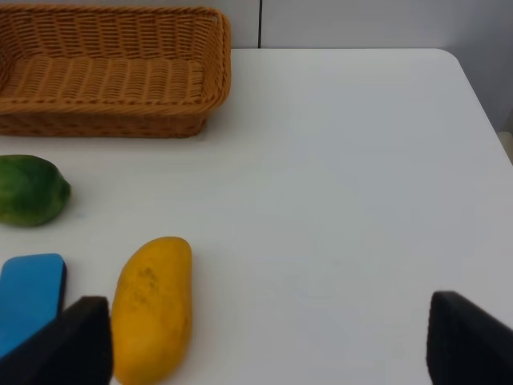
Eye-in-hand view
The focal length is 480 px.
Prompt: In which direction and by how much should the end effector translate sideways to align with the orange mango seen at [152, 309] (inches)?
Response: Left: 3.1 inches.

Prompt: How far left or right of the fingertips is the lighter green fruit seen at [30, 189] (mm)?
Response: Left: 198 millimetres.

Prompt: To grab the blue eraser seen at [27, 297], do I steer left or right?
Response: Left.

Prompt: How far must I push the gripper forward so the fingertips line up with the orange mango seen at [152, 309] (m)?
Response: 0.193 metres.

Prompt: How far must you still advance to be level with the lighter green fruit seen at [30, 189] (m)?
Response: 0.293 metres.

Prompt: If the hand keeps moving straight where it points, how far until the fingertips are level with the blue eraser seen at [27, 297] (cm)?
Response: 23.2 centimetres.

